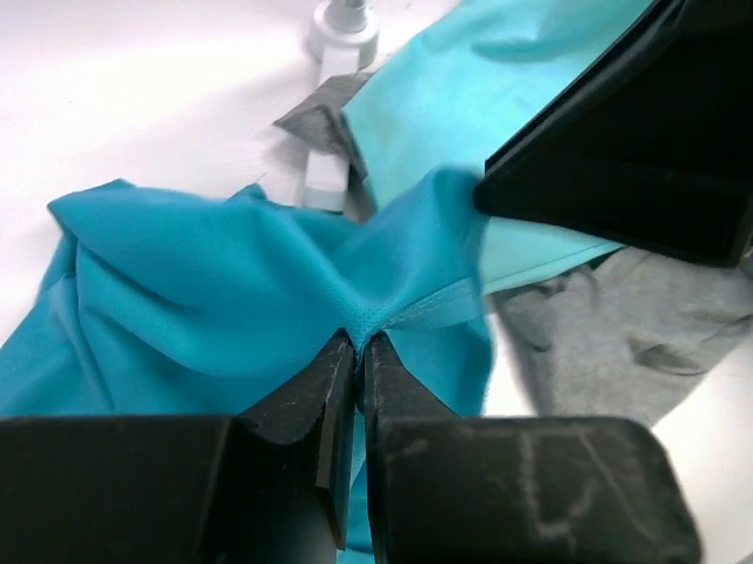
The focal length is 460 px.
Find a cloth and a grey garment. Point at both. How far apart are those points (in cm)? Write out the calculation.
Cloth: at (181, 304), depth: about 19.8 cm
Grey garment: at (618, 340), depth: about 29.5 cm
Difference across the image: about 24.0 cm
Depth difference = 29.5 - 19.8 = 9.7 cm
Distance = sqrt(difference across the image^2 + depth difference^2) = sqrt(24.0^2 + 9.7^2) = 25.9 cm
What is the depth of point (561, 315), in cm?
29.4
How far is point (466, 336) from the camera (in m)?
0.17
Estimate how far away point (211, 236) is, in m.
0.19
